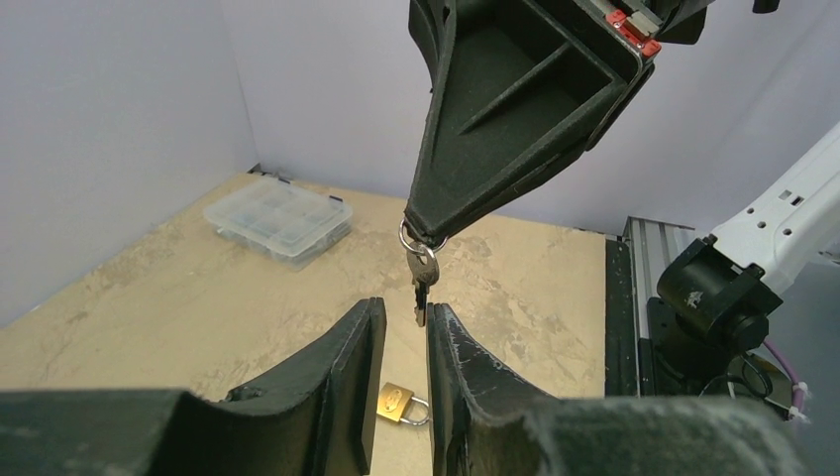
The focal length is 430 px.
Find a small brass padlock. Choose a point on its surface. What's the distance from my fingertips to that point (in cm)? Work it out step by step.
Where the fingertips would meet: at (403, 311), depth ~ 14.8 cm
Small brass padlock: at (397, 397), depth ~ 43.1 cm
Ahead = object depth - fingertip depth = 43.1 - 14.8 = 28.3 cm
Right of the fingertips ~ -2.1 cm
Down from the fingertips ~ 13.3 cm
Total distance = sqrt(ahead**2 + right**2 + down**2) = sqrt(28.3**2 + (-2.1)**2 + 13.3**2) = 31.3 cm
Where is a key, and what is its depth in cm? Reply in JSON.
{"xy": [424, 267], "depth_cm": 13.4}
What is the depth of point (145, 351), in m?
0.489
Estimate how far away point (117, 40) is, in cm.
58.7
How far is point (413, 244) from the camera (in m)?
0.133
